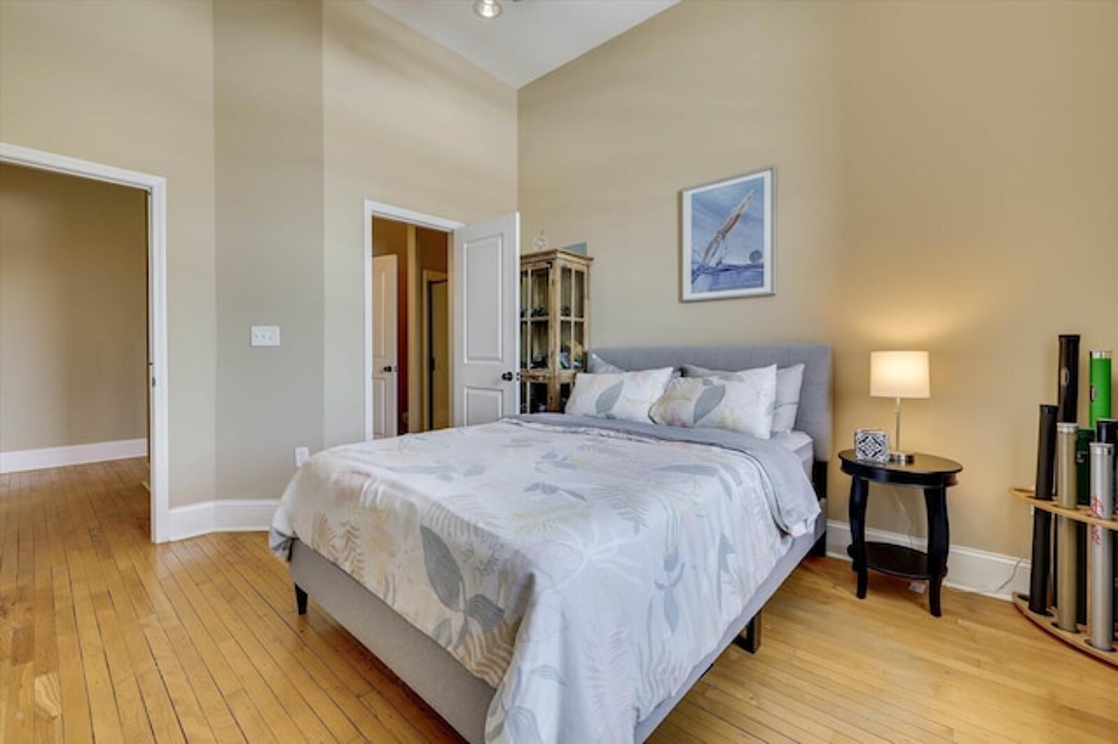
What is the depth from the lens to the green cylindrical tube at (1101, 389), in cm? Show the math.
Edge pixels: (1094, 350), (1094, 428)
Actual size across the line of sight ≈ 30.5 cm
Size in the image = 428 - 350 = 78 px
Focal length ≈ 480 px
Depth = focal length × actual size / size in the image = 480 × 30.5 / 78 = 187.7 cm
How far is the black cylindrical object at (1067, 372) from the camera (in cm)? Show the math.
Edge pixels: (1070, 333), (1068, 423)
Actual size across the line of sight ≈ 36.4 cm
Size in the image = √((1070 - 1068)² + (423 - 333)²) = 90 px
Depth = focal length × actual size / size in the image = 480 × 36.4 / 90 = 194.1 cm
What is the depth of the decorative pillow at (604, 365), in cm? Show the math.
Edge pixels: (589, 351), (623, 372)
Actual size across the line of sight ≈ 28.5 cm
Size in the image = √((623 - 589)² + (372 - 351)²) = 40 px
Depth = focal length × actual size / size in the image = 480 × 28.5 / 40 = 342.0 cm
